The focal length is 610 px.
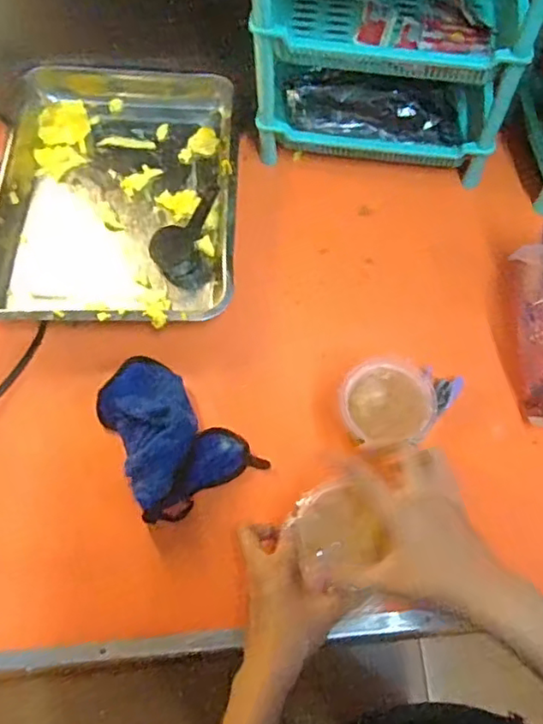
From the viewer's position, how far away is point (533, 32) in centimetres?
59.8

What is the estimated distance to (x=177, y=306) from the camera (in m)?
0.722

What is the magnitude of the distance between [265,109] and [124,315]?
12.33 inches

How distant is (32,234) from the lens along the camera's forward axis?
0.759 metres

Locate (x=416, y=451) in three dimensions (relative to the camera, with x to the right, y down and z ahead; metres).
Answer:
(0.117, 0.072, 0.479)

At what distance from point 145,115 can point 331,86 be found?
260 millimetres

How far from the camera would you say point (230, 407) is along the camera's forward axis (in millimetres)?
674

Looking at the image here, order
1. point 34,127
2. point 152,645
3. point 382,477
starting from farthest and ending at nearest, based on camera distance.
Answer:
point 34,127 > point 152,645 > point 382,477

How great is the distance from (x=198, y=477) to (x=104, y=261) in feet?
1.002

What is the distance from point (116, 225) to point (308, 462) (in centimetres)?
38.6

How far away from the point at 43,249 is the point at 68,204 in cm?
7.4

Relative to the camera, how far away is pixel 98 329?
69.3 centimetres

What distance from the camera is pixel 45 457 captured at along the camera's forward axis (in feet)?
2.127

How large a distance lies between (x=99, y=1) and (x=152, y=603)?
78.4 cm

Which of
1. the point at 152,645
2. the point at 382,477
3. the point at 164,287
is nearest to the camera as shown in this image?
the point at 382,477

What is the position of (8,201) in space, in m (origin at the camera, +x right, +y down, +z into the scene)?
(-0.312, -0.193, 0.756)

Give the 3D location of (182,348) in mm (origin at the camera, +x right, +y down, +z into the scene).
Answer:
(-98, -15, 697)

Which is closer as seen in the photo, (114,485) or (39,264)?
(114,485)

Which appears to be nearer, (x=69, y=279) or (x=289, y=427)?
(x=289, y=427)

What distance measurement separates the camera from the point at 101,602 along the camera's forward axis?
65.1cm

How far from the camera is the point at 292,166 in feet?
2.566

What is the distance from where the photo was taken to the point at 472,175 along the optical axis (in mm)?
782

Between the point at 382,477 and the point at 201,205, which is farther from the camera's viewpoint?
the point at 201,205
